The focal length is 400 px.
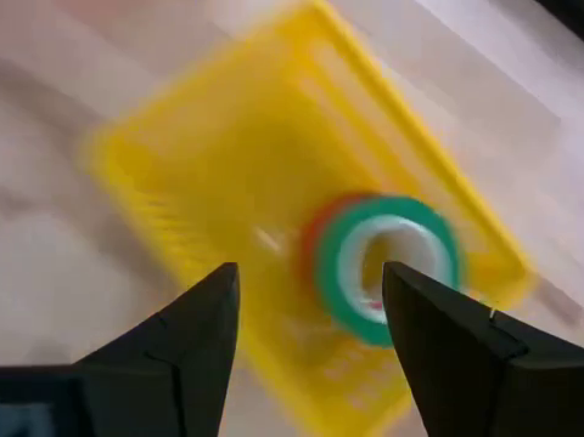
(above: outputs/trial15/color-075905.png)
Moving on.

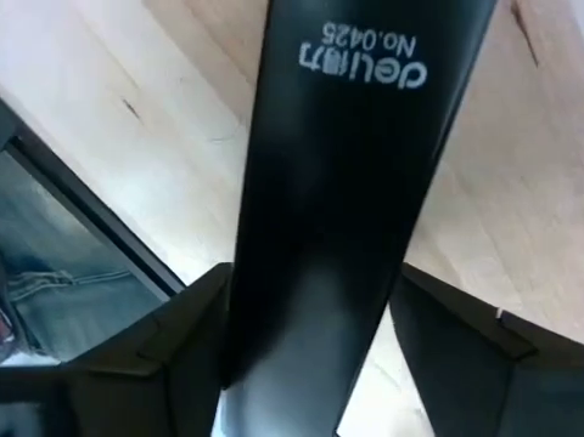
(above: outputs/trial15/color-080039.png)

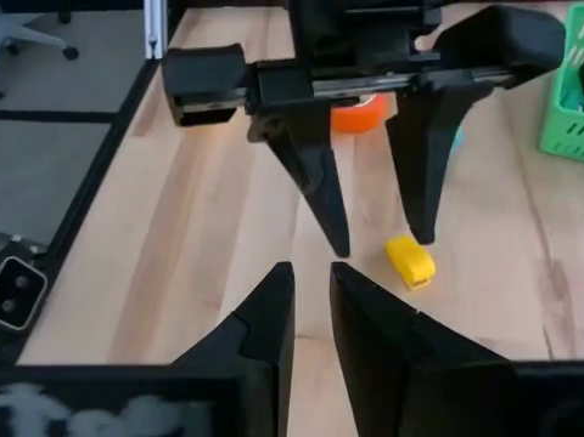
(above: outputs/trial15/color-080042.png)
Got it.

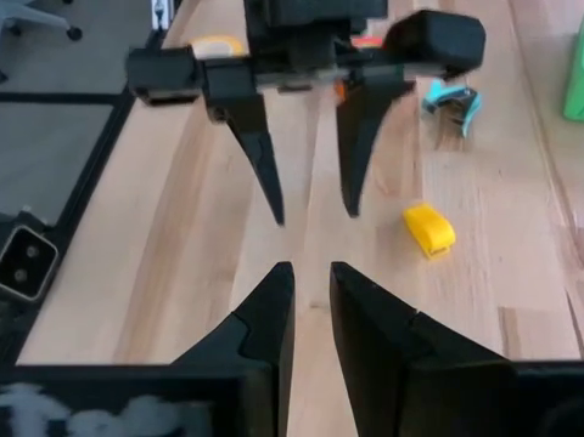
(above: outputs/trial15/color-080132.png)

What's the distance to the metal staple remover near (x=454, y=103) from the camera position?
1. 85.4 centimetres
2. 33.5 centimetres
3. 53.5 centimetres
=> 2
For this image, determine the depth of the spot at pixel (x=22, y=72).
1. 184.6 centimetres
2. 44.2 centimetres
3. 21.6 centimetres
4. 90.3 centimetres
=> 1
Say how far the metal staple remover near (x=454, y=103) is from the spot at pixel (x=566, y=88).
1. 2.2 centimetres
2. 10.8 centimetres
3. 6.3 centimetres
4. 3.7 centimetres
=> 2
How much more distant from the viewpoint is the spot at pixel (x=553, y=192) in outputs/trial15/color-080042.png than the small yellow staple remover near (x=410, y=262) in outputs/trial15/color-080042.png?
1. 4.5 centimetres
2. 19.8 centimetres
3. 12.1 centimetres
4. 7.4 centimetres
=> 1
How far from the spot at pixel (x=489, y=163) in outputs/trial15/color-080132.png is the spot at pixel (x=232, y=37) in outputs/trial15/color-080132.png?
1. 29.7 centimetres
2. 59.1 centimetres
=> 1
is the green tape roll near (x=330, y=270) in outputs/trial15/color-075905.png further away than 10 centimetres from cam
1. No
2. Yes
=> 2
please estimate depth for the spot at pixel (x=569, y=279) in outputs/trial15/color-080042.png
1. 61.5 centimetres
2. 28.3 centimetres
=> 2
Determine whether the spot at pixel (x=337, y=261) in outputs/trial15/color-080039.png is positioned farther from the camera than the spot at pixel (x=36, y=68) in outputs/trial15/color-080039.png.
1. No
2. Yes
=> 1
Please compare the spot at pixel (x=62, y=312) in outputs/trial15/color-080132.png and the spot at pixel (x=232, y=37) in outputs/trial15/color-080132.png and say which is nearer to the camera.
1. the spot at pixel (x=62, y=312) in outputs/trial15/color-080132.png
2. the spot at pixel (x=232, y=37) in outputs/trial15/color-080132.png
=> 1
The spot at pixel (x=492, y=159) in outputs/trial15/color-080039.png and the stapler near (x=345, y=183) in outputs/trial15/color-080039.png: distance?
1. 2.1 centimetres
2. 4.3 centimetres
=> 2
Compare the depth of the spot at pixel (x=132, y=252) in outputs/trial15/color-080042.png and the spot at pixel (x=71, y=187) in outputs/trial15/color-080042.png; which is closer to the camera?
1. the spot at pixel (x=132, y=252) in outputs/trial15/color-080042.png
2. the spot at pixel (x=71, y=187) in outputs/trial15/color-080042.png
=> 1
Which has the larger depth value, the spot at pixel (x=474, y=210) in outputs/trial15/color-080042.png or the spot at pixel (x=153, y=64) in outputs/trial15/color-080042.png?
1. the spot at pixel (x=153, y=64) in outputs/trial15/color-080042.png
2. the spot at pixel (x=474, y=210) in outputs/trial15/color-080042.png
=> 1
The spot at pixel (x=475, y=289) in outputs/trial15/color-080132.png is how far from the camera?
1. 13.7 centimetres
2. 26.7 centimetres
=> 2
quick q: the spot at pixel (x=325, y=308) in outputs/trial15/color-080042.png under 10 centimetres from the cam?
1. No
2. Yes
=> 1
